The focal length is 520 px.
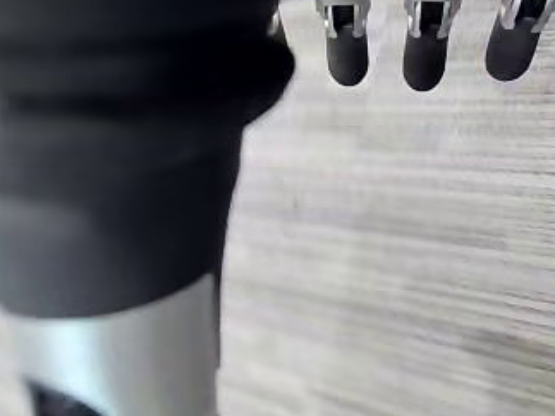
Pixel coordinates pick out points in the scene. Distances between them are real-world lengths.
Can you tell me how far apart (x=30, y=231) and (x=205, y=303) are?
0.025 metres

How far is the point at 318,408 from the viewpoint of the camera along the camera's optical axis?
69.1cm

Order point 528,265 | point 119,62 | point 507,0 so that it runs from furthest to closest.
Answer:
point 528,265 → point 507,0 → point 119,62

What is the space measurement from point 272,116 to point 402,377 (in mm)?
453

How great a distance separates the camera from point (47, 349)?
7.0 centimetres

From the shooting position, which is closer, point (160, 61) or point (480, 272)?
point (160, 61)

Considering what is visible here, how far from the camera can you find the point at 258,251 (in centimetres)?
80.8

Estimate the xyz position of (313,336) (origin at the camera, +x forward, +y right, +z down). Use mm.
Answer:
(719, 51, 174)

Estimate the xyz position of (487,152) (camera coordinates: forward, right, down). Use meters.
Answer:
(0.635, 0.266, -0.071)

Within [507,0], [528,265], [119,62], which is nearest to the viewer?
[119,62]

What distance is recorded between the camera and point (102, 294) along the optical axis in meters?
0.067

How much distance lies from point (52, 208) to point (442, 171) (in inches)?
25.68

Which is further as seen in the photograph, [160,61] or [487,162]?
[487,162]

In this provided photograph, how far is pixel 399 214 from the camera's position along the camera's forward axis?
0.685m

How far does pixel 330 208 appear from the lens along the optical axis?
748mm

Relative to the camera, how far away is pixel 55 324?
6.8 centimetres

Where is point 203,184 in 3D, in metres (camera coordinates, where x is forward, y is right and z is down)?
(0.066, -0.009, -0.003)

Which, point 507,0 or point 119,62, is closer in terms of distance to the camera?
point 119,62

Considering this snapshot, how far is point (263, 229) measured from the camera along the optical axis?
0.812m

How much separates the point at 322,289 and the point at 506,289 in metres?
0.246

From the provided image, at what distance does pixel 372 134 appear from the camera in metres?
0.737

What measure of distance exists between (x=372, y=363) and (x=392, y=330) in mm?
49

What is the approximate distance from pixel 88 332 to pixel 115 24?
3.8 cm
